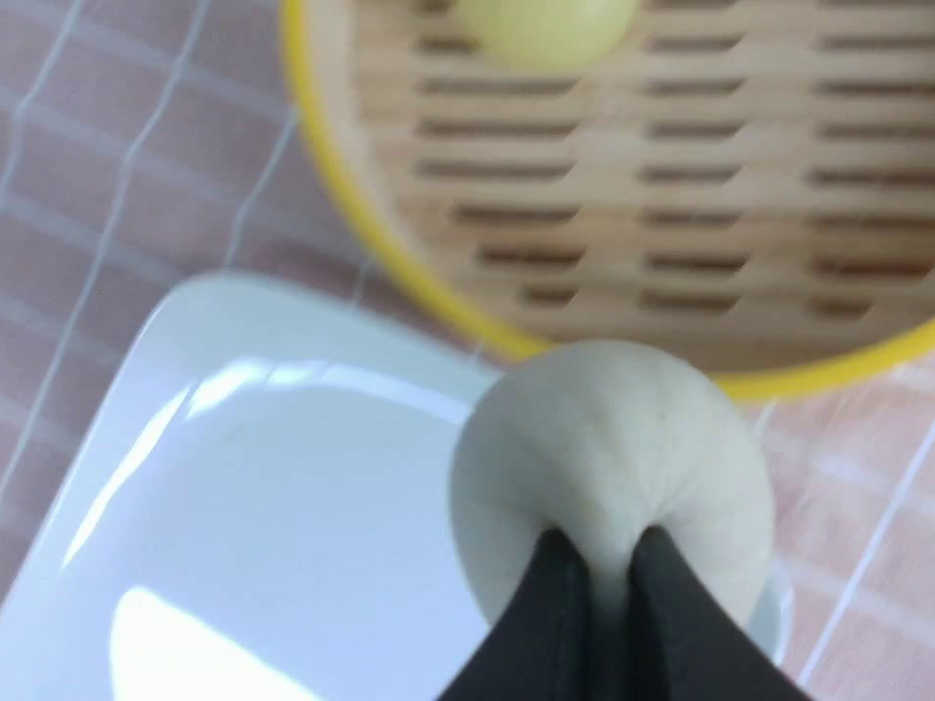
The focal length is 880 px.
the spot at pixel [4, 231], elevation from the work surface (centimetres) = 0
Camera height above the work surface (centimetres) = 29
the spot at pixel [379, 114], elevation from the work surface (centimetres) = 3
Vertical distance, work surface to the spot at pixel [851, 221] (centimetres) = 2
